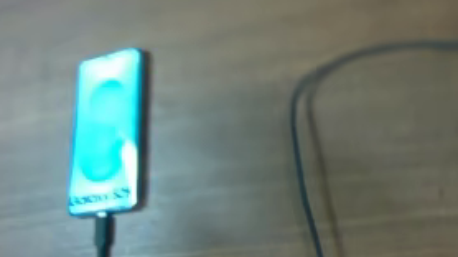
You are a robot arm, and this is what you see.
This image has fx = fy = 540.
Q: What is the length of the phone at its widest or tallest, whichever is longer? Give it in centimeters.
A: ~14.4 cm.
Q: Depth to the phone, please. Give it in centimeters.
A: ~44.5 cm.
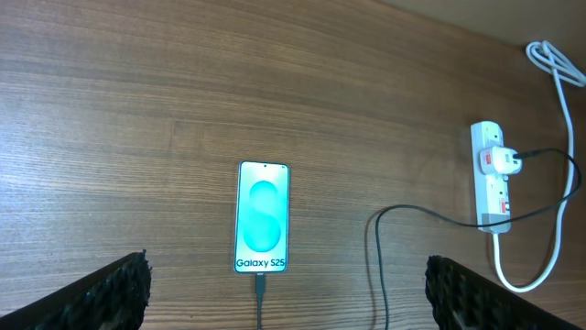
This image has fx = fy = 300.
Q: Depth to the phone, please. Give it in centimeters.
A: ~39.1 cm.
